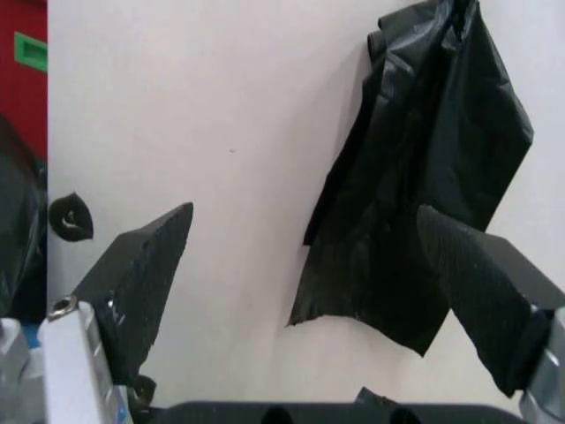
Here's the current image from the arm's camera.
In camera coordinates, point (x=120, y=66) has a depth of 41.4 centimeters.
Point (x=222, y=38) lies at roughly 42.0 centimeters from the camera.
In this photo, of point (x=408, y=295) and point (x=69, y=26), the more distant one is point (x=408, y=295).
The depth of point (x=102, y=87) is 41.9 centimeters.
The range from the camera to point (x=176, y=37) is 41.2 centimeters.
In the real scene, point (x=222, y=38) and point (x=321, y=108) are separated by 17.3 centimeters, point to point.
